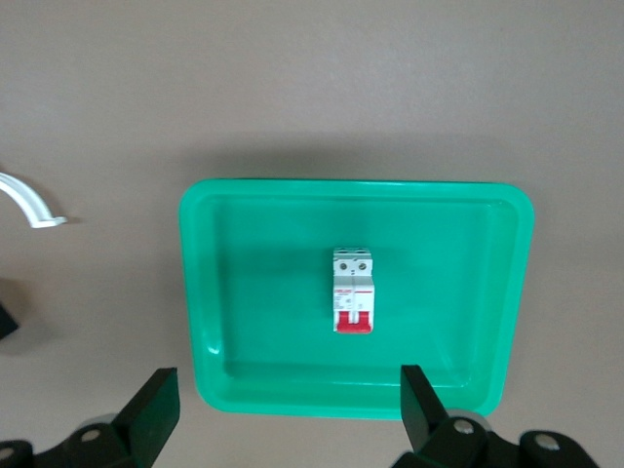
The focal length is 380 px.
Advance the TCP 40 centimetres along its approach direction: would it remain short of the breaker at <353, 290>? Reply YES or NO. NO.
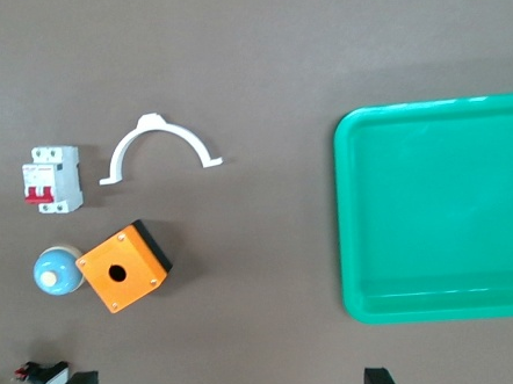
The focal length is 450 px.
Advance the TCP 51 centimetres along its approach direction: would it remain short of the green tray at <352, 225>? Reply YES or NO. NO.
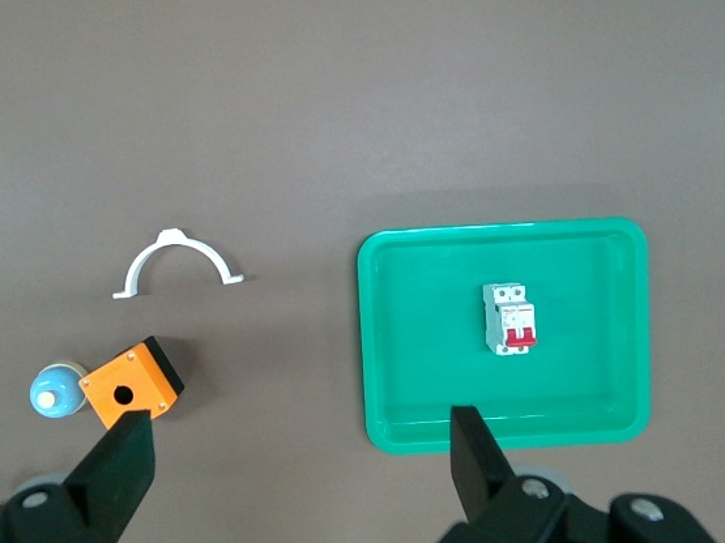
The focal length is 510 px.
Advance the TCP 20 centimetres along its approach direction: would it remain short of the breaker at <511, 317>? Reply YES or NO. YES.
